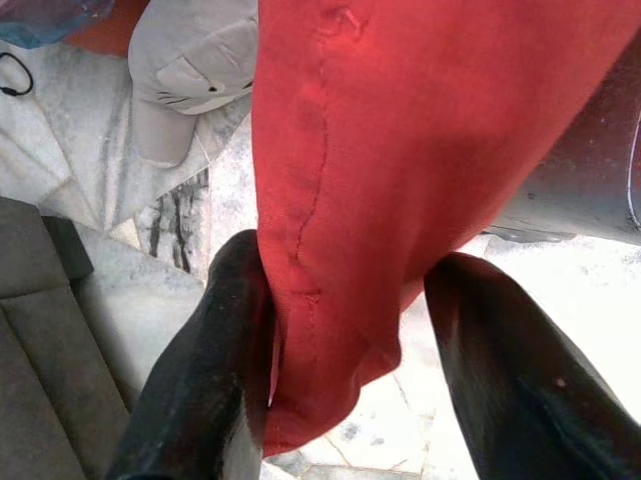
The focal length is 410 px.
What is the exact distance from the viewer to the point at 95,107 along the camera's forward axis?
784 mm

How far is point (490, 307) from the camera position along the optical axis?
0.222 feet

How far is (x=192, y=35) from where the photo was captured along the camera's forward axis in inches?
19.60

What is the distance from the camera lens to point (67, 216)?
0.83 metres

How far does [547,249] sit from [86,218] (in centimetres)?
84.0

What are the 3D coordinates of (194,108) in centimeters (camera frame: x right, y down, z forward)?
(-20.4, -20.9, 65.0)

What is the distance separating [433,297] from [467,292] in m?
0.01

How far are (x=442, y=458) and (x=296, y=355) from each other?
2.407 feet

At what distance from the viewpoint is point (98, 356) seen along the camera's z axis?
732mm

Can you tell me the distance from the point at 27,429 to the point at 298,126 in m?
0.70

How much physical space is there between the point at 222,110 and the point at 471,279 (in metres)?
0.71

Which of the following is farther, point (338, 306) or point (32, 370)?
point (32, 370)

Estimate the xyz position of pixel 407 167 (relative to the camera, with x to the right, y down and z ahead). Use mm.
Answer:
(12, -10, 58)

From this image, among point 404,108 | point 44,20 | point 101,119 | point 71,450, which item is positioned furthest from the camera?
point 101,119

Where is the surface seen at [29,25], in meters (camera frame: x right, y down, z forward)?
(-0.391, -0.286, 0.543)

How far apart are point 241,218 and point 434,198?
688 mm

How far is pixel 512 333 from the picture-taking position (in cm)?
6.3

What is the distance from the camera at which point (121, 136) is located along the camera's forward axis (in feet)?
2.55

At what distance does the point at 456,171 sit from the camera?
0.06 meters

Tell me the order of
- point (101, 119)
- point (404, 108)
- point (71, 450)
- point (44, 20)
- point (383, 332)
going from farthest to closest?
point (101, 119), point (71, 450), point (44, 20), point (383, 332), point (404, 108)

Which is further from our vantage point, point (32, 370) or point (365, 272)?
point (32, 370)

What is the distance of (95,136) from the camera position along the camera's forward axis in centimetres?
79.1

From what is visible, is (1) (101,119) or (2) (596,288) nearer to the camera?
(2) (596,288)
